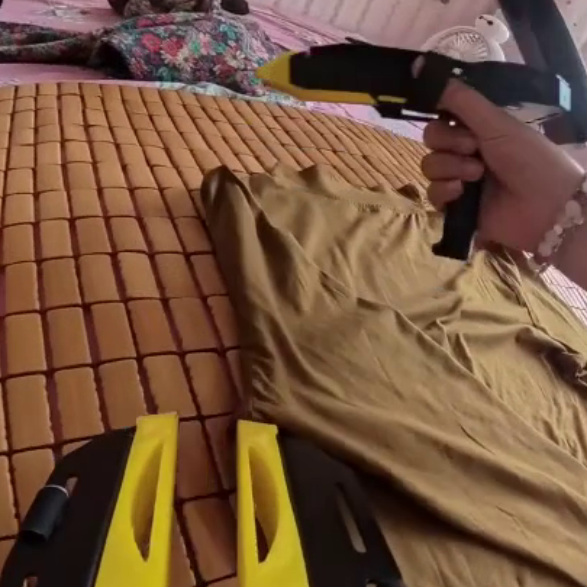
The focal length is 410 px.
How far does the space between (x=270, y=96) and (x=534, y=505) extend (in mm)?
631

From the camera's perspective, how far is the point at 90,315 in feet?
0.74

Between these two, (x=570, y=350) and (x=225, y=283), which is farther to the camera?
(x=570, y=350)

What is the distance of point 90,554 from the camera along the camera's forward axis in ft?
0.20

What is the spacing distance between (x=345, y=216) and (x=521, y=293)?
0.25 m

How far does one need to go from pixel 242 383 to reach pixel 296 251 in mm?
132

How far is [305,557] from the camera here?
0.07 meters

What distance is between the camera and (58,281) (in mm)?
232

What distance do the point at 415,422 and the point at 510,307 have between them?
27.2cm

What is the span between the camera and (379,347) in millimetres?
309

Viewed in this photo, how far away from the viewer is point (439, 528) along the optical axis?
0.715ft

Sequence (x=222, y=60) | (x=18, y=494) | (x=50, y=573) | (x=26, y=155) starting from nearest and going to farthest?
(x=50, y=573) → (x=18, y=494) → (x=26, y=155) → (x=222, y=60)

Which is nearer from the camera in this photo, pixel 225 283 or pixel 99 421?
pixel 99 421

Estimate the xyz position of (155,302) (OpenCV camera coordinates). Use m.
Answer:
(-0.086, 0.003, 0.250)

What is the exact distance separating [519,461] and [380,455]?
0.14 meters

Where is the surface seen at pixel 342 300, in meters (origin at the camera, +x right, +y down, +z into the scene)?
(0.040, 0.005, 0.334)

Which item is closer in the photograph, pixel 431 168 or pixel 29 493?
pixel 29 493

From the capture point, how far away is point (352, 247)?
0.39 meters

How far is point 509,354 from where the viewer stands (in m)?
0.40

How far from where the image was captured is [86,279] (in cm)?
24.2

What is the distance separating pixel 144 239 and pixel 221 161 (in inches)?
6.49

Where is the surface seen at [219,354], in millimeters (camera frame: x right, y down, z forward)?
(-45, 36, 244)

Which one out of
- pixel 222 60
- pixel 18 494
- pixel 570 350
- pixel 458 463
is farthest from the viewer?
pixel 222 60
